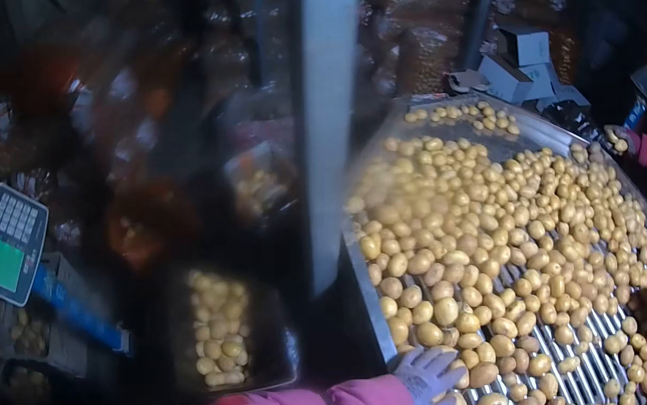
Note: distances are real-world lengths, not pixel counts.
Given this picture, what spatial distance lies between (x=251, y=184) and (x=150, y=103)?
1299 millimetres

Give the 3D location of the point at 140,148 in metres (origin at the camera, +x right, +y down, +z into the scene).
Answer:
(-1.064, -0.287, 1.694)

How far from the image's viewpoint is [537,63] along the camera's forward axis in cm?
208.7

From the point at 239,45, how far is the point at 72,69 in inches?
45.02

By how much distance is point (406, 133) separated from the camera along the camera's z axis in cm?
98.4

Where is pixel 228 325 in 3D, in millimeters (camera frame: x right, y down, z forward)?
(-249, 325, 804)

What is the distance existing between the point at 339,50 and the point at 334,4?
45mm

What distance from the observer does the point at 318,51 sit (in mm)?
264

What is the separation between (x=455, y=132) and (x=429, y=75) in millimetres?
1158

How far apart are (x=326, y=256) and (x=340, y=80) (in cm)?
31.9

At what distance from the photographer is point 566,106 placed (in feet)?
3.926

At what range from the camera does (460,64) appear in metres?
2.352

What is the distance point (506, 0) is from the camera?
2153mm

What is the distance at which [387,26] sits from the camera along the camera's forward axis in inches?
78.01

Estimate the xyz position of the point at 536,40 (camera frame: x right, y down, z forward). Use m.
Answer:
(1.646, -1.212, 1.942)

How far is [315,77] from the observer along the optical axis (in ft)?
0.932

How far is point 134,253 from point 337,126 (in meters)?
0.869

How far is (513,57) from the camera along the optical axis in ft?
8.043
